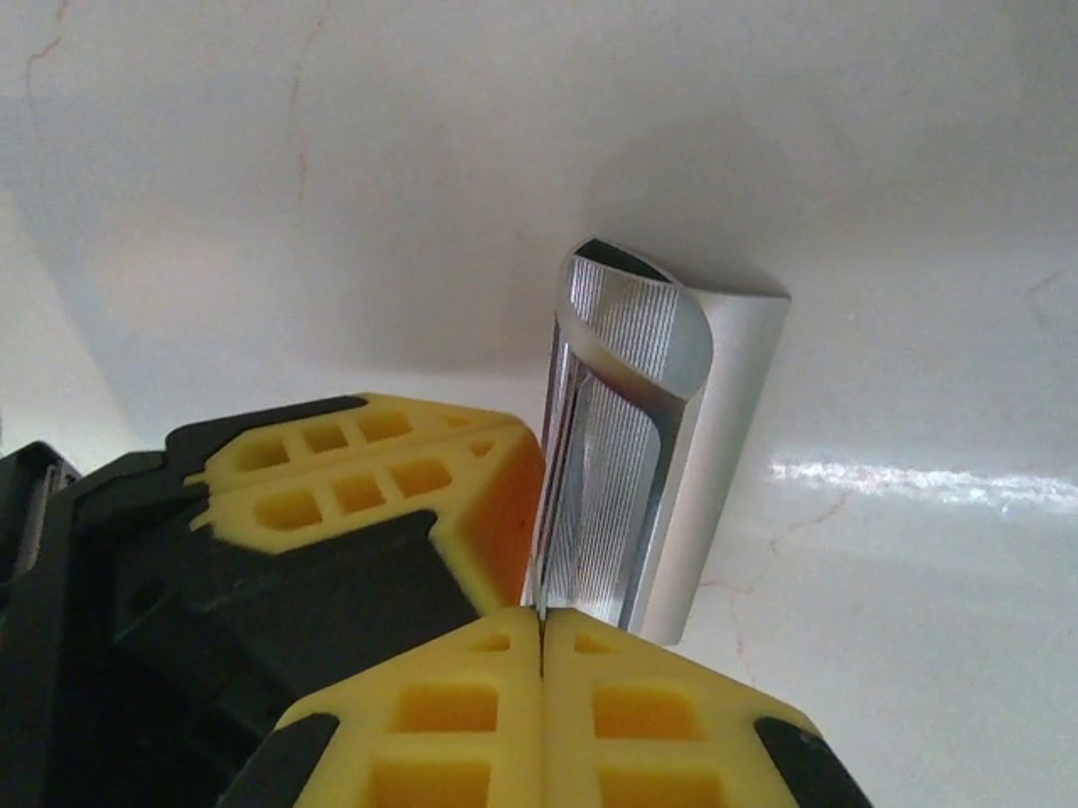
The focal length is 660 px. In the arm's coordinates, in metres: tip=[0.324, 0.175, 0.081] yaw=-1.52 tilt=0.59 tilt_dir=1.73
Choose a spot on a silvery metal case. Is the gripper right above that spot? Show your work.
Silvery metal case: at (637, 470)
Spot straight below the gripper: (696, 459)
Gap right in the image ≈ -0.008 m
Gap up in the image ≈ 0.000 m
Image right, in the arm's axes = (cos(yaw), sin(yaw)) = (cos(-1.52), sin(-1.52)) = (0.051, -0.999)
Image up, in the arm's axes = (-sin(yaw), cos(yaw)) = (0.999, 0.051)
Move = gap right · image right + gap up · image up = -0.008 · (0.051, -0.999) + 0.000 · (0.999, 0.051) = (0.000, 0.008) m
Target = tip + move = (0.324, 0.175) + (0.000, 0.008) = (0.324, 0.183) m
Length of the move = √(0.000² + 0.008²) = 0.008 m
Lined up (within 0.02 m)? 0.008 < 0.02, so yes
